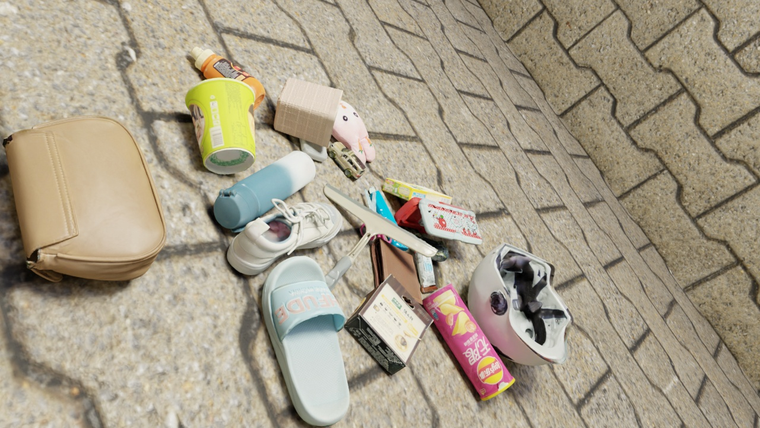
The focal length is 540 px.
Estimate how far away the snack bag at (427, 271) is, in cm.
108.4
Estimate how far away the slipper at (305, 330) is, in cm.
75.5
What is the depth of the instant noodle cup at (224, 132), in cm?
87.0
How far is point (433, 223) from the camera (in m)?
1.112
